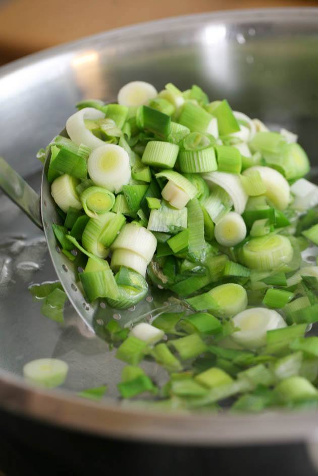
Give me the depth of the leek slice at pixel 255,326.
17.7 inches
Give me the depth of the chopped leek at pixel 46,372.
17.4 inches
Give me the depth of the leek piece in water at pixel 196,227.
19.2 inches
Give me the depth of the surface at 270,174.
20.6 inches
Give me the depth of the surface at 198,198.
19.6 inches
Give me the depth of the surface at 216,160.
19.8 inches
